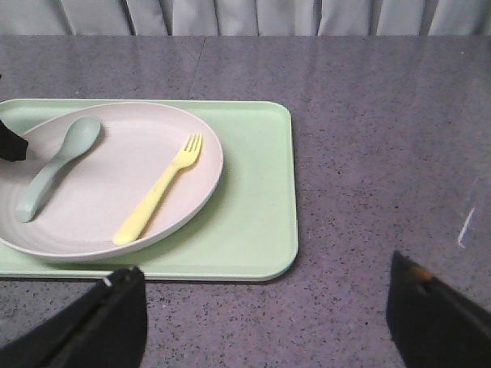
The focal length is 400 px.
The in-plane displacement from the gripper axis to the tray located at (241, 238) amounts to 18 millimeters to the left and 99 millimeters down.
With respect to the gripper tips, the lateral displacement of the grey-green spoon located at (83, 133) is 200 millimeters to the left.
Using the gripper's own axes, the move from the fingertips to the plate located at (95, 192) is 167 millimeters to the left, 78 millimeters down and 276 millimeters forward.
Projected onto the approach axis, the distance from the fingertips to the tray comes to 218 millimeters.
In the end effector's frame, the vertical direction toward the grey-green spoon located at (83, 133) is down.
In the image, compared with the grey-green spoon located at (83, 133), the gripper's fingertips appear lower.
